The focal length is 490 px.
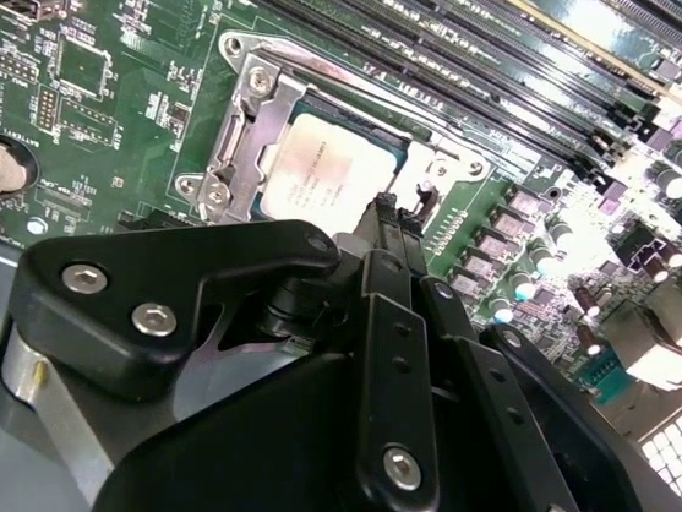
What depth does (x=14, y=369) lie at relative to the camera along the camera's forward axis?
74 mm

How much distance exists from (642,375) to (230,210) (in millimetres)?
174

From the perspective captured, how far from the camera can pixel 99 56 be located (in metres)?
0.166

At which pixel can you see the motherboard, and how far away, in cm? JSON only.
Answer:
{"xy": [119, 71], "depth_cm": 16.8}

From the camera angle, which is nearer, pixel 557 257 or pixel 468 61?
pixel 468 61

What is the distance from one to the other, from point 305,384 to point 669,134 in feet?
0.469

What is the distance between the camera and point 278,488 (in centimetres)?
6.0

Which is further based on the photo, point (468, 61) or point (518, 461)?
point (468, 61)

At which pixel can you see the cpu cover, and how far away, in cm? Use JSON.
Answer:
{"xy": [247, 124], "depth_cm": 16.8}

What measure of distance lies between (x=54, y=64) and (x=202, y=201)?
67mm

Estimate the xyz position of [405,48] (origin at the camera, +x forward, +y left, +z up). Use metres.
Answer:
(0.156, -0.021, 0.066)

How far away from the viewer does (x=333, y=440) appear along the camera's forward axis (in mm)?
70

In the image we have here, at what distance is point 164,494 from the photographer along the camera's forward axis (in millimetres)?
53

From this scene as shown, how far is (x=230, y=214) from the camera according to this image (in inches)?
7.39

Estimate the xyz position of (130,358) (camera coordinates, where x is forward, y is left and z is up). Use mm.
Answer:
(66, 29, -14)

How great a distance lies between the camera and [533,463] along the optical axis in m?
0.072

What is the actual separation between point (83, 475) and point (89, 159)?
0.491ft

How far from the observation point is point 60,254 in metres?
0.074

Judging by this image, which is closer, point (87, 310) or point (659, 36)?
point (87, 310)
